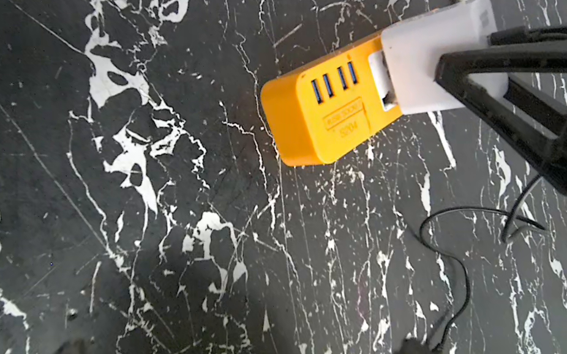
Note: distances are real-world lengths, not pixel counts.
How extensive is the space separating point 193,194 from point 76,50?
0.271ft

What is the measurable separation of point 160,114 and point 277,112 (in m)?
0.065

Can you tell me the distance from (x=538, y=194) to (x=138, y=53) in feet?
1.407

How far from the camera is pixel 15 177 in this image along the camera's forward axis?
0.154 meters

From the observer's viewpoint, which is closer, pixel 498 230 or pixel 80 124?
pixel 80 124

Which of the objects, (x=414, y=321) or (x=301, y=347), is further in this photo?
(x=414, y=321)

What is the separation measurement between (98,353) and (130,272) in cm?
3.3

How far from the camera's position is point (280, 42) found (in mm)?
239

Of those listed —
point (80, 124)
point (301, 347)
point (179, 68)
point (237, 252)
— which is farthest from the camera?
point (301, 347)

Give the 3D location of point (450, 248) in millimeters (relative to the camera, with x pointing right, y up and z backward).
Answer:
(129, -50, -348)

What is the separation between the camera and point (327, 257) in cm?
26.2

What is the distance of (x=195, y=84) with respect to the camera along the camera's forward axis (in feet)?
0.667

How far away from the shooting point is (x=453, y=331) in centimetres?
34.7

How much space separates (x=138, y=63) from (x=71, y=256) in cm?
8.5

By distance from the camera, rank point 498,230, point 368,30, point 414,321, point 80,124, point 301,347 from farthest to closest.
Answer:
point 498,230 > point 414,321 > point 368,30 > point 301,347 > point 80,124

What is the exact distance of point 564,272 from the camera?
48.5 centimetres

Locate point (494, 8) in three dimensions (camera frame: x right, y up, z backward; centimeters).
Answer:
(20.4, 15.7, -40.9)

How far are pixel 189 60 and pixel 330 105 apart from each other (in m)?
0.079

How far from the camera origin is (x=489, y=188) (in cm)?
39.1

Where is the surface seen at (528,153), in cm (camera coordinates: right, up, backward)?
(11.1, 1.2, -20.0)

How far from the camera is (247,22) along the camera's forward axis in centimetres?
22.4

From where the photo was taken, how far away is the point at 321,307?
0.851ft

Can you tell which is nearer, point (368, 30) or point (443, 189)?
point (368, 30)
